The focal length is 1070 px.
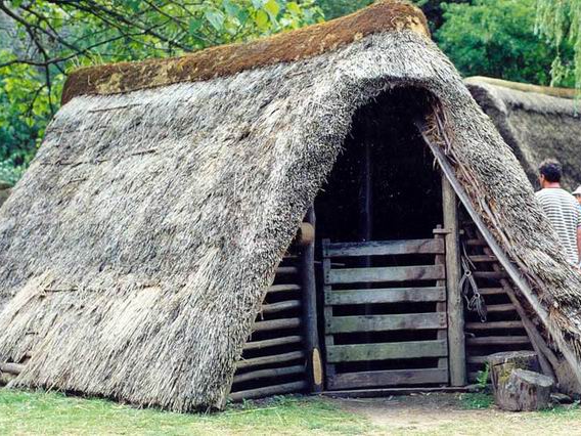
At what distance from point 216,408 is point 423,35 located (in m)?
4.13

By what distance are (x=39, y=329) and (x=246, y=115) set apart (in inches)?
116

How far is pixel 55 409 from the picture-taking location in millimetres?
8861

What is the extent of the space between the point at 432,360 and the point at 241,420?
11.5 ft

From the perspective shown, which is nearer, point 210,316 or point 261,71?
point 210,316

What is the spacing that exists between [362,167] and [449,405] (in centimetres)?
297

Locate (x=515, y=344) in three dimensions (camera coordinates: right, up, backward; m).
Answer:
(2.09, -1.18, -9.99)

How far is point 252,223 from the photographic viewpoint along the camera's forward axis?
8.95 metres

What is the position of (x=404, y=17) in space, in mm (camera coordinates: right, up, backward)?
(1074, 1883, -10101)

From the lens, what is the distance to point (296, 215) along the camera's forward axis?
8992 millimetres

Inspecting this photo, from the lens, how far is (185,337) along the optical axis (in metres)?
8.67

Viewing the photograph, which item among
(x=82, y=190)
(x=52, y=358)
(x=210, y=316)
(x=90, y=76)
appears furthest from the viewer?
(x=90, y=76)

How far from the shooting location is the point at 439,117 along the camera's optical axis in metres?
9.73

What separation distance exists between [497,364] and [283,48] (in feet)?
13.0

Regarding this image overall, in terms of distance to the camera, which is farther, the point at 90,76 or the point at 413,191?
the point at 90,76

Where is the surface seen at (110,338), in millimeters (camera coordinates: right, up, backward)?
(-1594, -1067, -9525)

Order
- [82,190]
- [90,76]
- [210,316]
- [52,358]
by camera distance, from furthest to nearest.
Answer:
[90,76] → [82,190] → [52,358] → [210,316]

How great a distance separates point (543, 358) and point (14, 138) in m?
18.8

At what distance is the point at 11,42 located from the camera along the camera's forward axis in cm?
2577

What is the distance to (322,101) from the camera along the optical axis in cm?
936

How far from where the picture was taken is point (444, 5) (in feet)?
78.5

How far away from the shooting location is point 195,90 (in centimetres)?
1188

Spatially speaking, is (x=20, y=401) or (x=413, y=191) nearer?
(x=20, y=401)
